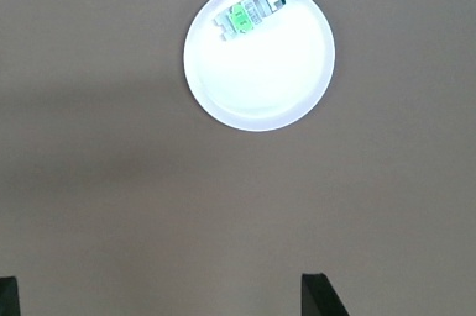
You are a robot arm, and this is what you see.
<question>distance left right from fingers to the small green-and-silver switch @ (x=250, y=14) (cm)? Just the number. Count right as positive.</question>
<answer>+8.3</answer>
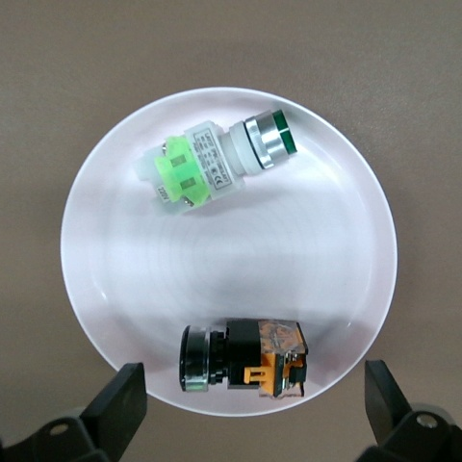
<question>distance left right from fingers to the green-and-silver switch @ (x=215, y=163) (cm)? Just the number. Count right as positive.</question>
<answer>-2.0</answer>
